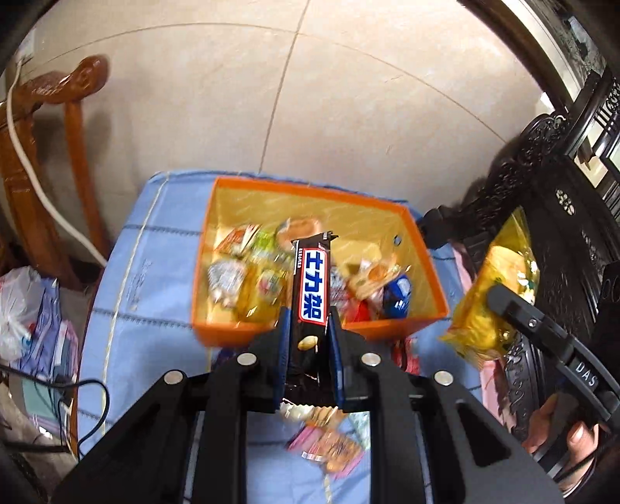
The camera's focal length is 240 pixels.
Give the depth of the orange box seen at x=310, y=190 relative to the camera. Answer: ~36.3 centimetres
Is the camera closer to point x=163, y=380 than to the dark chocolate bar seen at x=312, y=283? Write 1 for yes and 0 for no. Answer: 1
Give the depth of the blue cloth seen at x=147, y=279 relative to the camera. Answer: ~30.8 centimetres
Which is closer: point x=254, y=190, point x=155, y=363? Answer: point x=155, y=363
